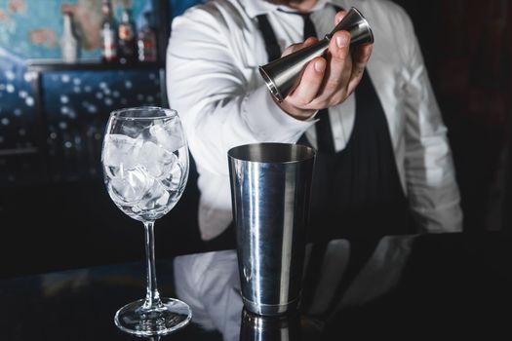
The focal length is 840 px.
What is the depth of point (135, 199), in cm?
78.4
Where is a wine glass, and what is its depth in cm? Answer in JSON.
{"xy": [146, 199], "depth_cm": 78.5}
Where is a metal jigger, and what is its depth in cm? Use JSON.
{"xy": [300, 57], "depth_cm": 83.1}
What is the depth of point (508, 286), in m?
0.87
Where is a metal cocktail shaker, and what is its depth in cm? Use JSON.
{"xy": [271, 221], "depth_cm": 77.8}
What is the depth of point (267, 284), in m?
0.79
